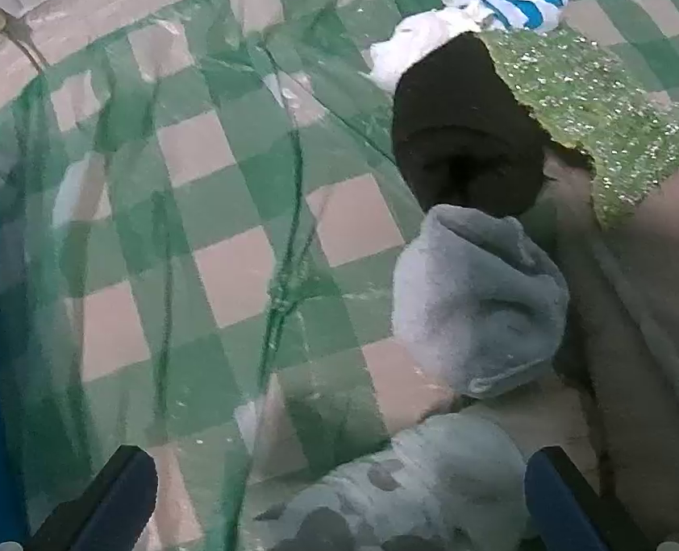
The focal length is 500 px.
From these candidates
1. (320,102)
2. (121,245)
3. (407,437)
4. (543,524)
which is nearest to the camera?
(543,524)

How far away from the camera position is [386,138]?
203 mm

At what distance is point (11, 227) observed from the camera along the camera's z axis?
0.196 metres

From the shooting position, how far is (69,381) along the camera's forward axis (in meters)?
0.163

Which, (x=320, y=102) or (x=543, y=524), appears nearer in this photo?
(x=543, y=524)

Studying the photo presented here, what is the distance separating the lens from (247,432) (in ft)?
0.523

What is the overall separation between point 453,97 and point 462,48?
21 mm

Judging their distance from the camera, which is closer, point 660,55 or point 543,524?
point 543,524

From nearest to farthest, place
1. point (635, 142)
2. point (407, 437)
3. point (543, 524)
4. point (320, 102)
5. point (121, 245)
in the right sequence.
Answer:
point (543, 524) < point (407, 437) < point (635, 142) < point (121, 245) < point (320, 102)

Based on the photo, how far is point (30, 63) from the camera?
62.0 cm

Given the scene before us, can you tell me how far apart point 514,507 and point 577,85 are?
0.455 feet

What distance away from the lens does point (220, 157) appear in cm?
20.6

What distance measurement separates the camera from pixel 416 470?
0.115 meters

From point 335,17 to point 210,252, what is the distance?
0.136 meters

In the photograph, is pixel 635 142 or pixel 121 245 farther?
pixel 121 245

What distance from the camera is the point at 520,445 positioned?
0.395ft

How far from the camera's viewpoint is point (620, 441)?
125mm

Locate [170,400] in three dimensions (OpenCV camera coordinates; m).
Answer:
(-0.060, 0.044, 0.164)

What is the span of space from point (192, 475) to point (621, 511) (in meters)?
0.132

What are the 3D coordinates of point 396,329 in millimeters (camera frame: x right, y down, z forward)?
(17, 16, 144)

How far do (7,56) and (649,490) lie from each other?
87.3cm

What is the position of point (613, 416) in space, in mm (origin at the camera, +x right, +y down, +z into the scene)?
(84, 41, 130)

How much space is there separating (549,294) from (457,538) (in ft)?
0.230
